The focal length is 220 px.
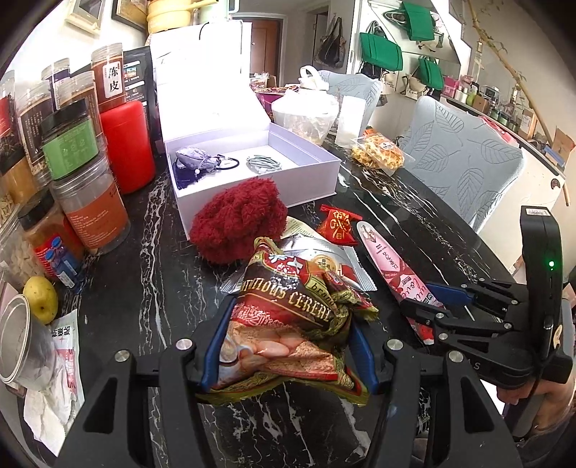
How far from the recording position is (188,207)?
21.7 cm

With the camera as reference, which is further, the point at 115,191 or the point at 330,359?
the point at 115,191

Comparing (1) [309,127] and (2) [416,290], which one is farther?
(1) [309,127]

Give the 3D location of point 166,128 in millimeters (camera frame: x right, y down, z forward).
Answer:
(-229, -220, 336)

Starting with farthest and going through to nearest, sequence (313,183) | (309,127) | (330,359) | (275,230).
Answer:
(309,127), (313,183), (275,230), (330,359)

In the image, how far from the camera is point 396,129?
1.986 meters

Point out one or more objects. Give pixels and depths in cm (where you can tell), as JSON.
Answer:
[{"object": "pale coiled band", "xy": [264, 164]}, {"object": "white box", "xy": [310, 180], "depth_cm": 28.6}, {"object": "lavender drawstring pouch", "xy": [193, 160], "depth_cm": 32.0}, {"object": "cereal packet", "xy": [288, 324], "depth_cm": 7.8}, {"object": "red fuzzy hat", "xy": [239, 223], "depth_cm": 16.5}]

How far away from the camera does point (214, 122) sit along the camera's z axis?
14.65 inches

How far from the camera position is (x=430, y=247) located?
0.262m

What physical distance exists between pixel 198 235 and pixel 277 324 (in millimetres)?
148

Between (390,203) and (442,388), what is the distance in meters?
0.324

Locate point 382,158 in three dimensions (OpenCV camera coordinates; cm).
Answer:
(18.3, -16.3, 37.1)

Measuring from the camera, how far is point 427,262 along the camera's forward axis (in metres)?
0.242

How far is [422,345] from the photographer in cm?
16.5

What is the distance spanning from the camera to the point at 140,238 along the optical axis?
239mm

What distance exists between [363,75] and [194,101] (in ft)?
2.474

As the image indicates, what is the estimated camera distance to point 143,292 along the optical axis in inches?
7.41

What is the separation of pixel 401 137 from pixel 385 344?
221.2 cm
